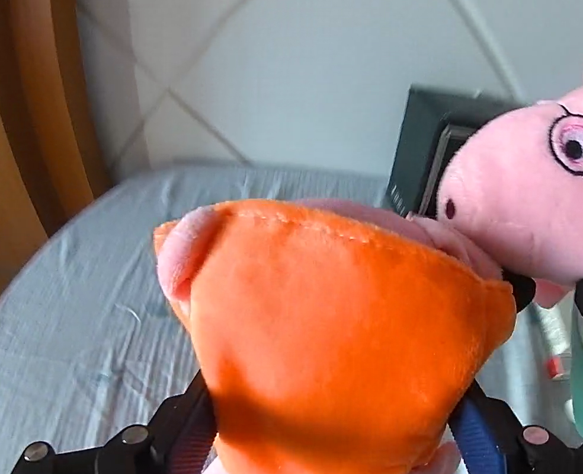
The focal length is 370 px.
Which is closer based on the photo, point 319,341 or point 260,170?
point 319,341

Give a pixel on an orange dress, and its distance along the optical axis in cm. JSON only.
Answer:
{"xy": [333, 341], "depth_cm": 8.3}

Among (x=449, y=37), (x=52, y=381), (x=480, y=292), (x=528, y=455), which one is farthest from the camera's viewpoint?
(x=449, y=37)

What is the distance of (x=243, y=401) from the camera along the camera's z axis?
90 millimetres

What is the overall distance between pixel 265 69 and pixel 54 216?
46.0 cm

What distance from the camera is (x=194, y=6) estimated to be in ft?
1.48

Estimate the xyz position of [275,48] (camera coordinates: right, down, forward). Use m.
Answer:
(-0.030, -0.277, 0.485)

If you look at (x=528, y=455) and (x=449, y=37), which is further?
(x=449, y=37)

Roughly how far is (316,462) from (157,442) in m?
0.04

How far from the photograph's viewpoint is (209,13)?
0.46 metres

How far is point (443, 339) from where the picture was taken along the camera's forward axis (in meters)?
0.08

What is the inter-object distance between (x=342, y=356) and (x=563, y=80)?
607 millimetres

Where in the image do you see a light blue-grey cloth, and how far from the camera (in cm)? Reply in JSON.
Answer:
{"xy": [96, 317], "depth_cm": 36.3}

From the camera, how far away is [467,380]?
3.13 inches

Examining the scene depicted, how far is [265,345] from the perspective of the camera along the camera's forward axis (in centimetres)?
8.7

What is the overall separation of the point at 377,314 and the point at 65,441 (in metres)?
0.34

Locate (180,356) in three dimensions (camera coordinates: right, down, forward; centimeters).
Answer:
(-11.1, 11.4, 33.2)

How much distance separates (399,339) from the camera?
80 millimetres

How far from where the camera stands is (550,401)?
0.919 ft
